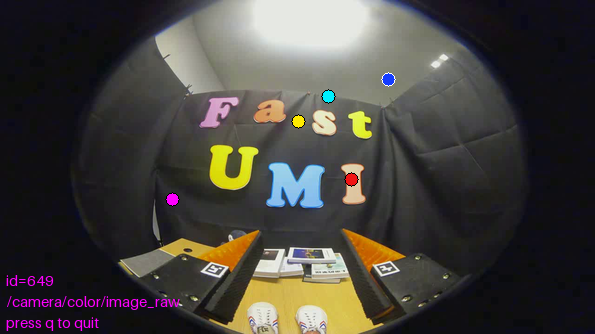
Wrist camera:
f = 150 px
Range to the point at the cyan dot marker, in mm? 1105
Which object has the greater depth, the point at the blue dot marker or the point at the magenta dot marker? point at the blue dot marker
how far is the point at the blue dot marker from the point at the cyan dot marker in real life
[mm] 1373
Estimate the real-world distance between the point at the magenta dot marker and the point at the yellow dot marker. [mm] 1153
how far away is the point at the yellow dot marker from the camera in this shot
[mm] 1032
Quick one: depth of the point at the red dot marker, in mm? 967
